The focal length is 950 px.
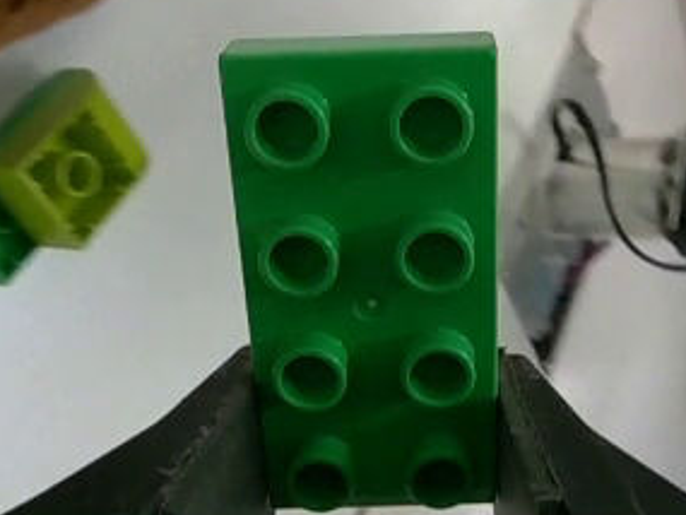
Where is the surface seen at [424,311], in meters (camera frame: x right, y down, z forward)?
(0.010, 0.007, 0.115)

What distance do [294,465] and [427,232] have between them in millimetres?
35

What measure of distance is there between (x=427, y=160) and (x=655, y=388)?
770mm

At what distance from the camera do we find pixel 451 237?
0.107 metres

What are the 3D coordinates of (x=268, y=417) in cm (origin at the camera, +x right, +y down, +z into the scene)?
(-1.0, 2.1, 12.8)

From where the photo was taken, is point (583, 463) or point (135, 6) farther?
point (135, 6)

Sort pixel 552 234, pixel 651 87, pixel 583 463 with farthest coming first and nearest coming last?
pixel 651 87
pixel 552 234
pixel 583 463

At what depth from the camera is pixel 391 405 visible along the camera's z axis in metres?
0.120

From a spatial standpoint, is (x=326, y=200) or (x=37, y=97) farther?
(x=37, y=97)

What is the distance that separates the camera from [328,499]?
124mm

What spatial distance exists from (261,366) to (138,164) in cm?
18.9

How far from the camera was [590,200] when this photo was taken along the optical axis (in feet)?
1.849

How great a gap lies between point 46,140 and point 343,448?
0.579 feet

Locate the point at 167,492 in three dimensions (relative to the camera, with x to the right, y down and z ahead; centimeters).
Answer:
(-1.6, 2.2, 9.1)

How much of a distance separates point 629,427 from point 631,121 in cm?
24.9

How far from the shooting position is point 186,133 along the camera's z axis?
35.3 centimetres

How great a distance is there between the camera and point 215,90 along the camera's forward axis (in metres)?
0.365

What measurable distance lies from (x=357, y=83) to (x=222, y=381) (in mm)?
48

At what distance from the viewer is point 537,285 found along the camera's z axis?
59.9cm

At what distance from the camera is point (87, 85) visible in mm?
284

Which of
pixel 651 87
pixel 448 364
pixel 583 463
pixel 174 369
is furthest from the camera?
pixel 651 87

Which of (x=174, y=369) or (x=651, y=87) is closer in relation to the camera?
(x=174, y=369)

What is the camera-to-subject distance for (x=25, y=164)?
263mm
